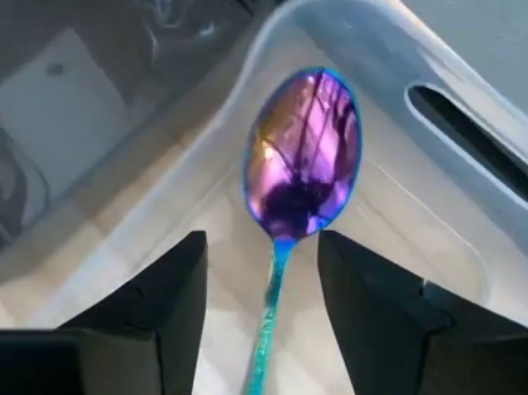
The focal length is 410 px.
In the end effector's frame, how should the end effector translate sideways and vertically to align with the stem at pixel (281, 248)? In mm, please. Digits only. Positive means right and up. (9, -24)
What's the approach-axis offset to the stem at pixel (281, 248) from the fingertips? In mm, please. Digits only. 38
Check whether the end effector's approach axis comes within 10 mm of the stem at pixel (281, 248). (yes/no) no
